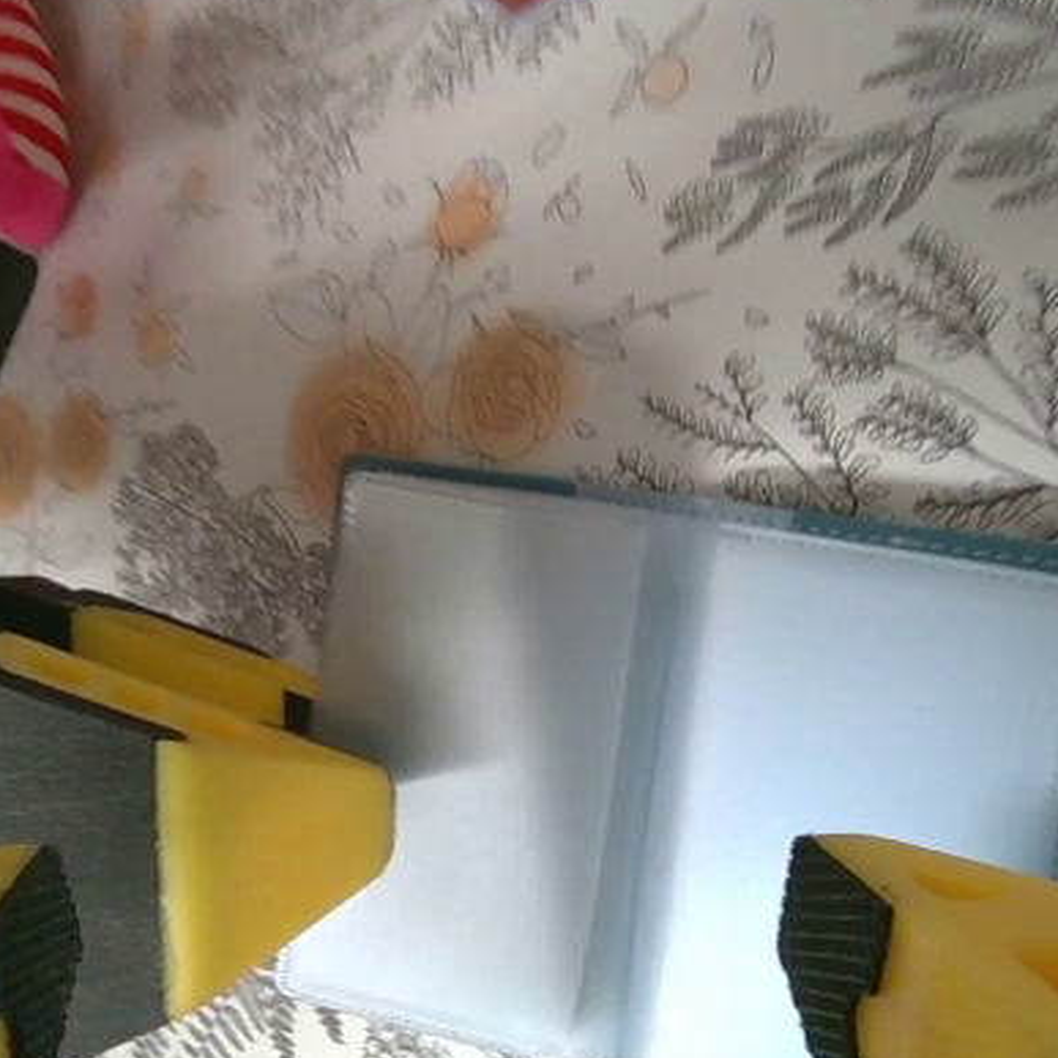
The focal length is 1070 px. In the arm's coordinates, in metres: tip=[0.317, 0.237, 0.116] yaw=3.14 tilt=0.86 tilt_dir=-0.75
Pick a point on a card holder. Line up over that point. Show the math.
Card holder: at (712, 731)
Spot straight below the gripper: (801, 760)
Gap right in the image ≈ -0.015 m
Gap up in the image ≈ 0.003 m
Image right, in the arm's axes = (cos(yaw), sin(yaw)) = (cos(3.14), sin(3.14)) = (-1.000, 0.002)
Image up, in the arm's axes = (-sin(yaw), cos(yaw)) = (-0.002, -1.000)
Move = gap right * image right + gap up * image up = -0.015 * (-1.000, 0.002) + 0.003 * (-0.002, -1.000) = (0.015, -0.003) m
Target = tip + move = (0.317, 0.237) + (0.015, -0.003) = (0.332, 0.234) m
Length of the move = sqrt(0.015^2 + (-0.003)^2) = 0.015 m
Lined up already (within 0.02 m)? 0.015 < 0.02, so yes
